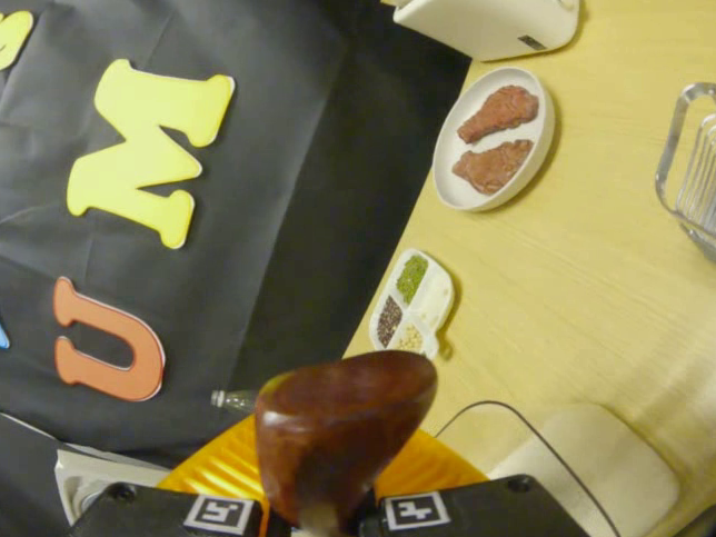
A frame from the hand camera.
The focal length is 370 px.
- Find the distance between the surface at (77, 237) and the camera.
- Maybe 58.1 centimeters.
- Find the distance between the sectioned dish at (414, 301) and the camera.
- Maybe 47.9 centimeters.
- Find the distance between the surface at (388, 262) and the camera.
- Maybe 68.8 centimeters.
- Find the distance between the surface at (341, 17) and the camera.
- Maybe 50.5 centimeters.
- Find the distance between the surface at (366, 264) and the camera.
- Maybe 68.2 centimeters.
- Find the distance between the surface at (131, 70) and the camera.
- Maybe 49.3 centimeters.
